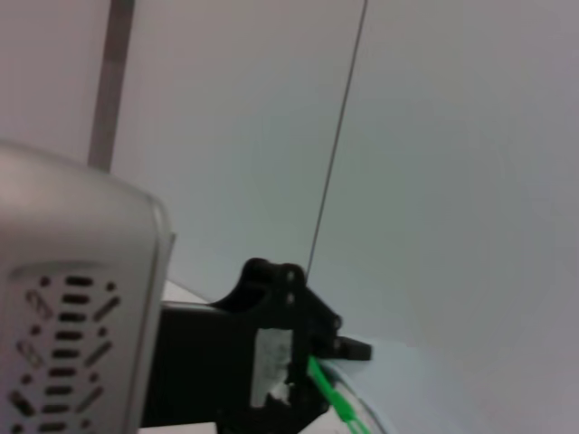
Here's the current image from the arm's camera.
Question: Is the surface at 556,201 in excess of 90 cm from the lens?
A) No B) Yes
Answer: A)

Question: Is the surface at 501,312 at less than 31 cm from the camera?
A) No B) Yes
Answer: A)

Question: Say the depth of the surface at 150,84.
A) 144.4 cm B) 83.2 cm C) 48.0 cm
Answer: B)

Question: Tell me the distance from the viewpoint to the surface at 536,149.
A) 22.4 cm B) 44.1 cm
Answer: B)

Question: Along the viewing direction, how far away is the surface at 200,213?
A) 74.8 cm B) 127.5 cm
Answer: A)

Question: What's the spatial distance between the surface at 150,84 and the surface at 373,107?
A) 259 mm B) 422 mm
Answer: B)

